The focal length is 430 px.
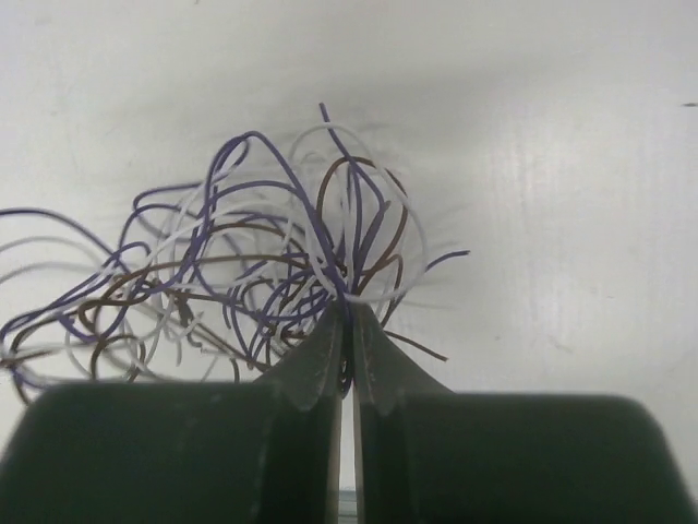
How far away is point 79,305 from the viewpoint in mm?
253

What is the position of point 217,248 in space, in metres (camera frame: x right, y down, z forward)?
(-0.076, -0.007, 0.231)

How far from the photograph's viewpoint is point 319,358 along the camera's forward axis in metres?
0.094

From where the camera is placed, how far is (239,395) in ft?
0.110

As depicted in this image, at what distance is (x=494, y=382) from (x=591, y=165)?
0.112 m

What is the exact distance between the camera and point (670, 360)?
0.195 m

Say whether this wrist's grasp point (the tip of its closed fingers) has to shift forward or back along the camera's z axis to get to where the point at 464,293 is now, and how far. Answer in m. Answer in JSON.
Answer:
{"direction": "forward", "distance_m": 0.059}

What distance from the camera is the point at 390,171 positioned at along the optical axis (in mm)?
204

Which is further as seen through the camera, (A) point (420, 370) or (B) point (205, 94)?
(B) point (205, 94)

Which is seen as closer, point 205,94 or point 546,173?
point 546,173

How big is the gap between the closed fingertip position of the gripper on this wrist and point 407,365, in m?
0.060

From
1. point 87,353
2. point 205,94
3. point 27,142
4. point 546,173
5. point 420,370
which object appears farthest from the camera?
point 87,353

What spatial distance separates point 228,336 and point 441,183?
143 millimetres

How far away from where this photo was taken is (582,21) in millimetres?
181

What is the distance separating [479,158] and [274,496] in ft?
0.604

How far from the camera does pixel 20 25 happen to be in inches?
8.80

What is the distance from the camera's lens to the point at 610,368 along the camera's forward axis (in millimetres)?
201

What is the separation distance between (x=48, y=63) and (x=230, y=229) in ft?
0.433

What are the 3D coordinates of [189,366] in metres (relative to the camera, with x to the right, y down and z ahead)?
(-0.099, 0.062, 0.248)

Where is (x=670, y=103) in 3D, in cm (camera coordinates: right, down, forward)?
(13.3, -6.7, 18.1)

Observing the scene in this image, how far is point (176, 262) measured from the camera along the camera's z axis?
0.236 m

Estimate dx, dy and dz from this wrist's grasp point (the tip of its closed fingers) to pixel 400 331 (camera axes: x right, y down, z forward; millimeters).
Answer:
(24, 18, 67)

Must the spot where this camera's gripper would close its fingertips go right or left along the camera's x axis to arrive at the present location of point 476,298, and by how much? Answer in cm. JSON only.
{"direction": "right", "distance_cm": 6.0}

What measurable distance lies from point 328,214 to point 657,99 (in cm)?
15.3

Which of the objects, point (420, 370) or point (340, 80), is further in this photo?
point (340, 80)

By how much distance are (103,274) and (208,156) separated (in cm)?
9.8

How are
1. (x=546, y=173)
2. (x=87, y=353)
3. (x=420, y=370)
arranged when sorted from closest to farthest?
(x=420, y=370)
(x=546, y=173)
(x=87, y=353)
